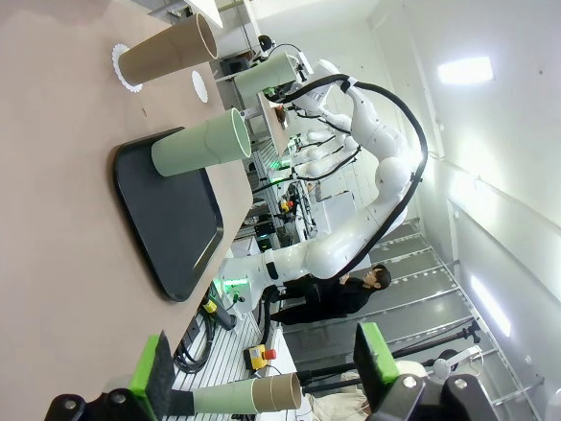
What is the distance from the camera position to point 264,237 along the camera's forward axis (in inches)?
116.77

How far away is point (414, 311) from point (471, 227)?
121.9 centimetres

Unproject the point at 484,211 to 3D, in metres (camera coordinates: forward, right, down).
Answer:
(3.291, 2.189, 0.007)

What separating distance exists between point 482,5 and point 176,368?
3.16 m

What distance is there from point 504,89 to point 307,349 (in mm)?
3511

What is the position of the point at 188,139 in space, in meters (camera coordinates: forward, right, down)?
(0.544, -0.149, -0.115)

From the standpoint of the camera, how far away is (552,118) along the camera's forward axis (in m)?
1.88

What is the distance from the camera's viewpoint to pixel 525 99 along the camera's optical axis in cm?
214.4

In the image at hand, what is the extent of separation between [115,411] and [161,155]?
1.697 feet

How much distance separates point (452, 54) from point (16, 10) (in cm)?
367.7

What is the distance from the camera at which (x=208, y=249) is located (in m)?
0.70

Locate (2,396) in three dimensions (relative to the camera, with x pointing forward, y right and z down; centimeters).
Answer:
(18.9, -22.9, 15.5)

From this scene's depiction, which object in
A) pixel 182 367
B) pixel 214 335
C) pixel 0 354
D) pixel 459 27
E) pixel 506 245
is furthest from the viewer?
pixel 506 245

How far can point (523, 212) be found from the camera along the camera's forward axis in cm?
256.1

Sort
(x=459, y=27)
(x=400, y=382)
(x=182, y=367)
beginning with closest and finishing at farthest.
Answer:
(x=400, y=382) → (x=182, y=367) → (x=459, y=27)

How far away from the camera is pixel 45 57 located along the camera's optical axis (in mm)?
334

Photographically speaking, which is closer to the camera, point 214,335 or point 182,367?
point 182,367

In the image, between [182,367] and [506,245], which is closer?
[182,367]

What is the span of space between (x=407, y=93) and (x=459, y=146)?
1407 millimetres

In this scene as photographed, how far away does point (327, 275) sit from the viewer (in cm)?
101.0

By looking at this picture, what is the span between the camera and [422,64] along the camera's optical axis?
3763 mm

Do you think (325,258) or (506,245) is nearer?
(325,258)

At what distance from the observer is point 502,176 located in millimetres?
2829
